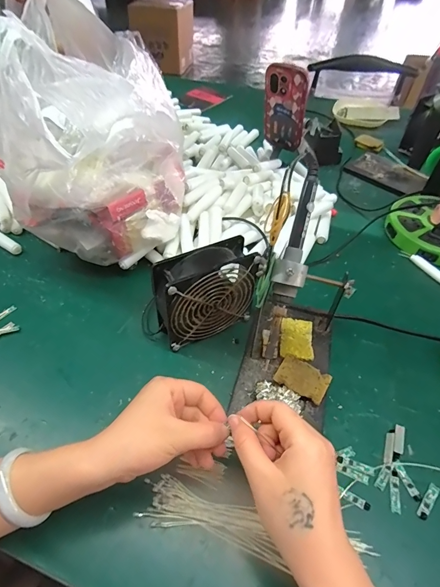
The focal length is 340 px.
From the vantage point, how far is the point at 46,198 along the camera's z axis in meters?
0.432

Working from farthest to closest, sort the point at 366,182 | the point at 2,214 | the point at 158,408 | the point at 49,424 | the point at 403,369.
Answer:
the point at 366,182
the point at 2,214
the point at 403,369
the point at 49,424
the point at 158,408

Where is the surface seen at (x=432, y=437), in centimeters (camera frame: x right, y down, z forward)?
(22.6, 15.3, 36.7)

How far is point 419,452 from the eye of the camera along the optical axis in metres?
0.356

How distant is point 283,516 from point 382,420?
0.198 m

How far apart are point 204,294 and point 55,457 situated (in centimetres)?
20.4

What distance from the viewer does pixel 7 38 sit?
23.9cm

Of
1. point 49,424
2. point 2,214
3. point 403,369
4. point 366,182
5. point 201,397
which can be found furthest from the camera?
point 366,182

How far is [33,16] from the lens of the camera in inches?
16.49

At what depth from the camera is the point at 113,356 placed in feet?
1.367

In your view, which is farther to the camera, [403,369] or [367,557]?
[403,369]

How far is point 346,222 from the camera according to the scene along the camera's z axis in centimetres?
61.9

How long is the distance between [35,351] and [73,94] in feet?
0.966

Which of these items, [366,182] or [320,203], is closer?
[320,203]

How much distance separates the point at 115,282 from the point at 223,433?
295mm

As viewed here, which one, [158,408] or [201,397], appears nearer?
[158,408]

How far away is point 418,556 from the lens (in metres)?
0.299

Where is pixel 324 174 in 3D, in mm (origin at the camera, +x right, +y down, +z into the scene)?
(223, -253, 724)

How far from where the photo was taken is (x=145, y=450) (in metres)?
0.260

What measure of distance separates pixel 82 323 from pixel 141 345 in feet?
0.298

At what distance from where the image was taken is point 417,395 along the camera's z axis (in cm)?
40.1

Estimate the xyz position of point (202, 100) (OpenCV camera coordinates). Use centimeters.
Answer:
(-5.3, -56.3, 97.5)

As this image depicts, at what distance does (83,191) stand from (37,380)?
0.781 ft
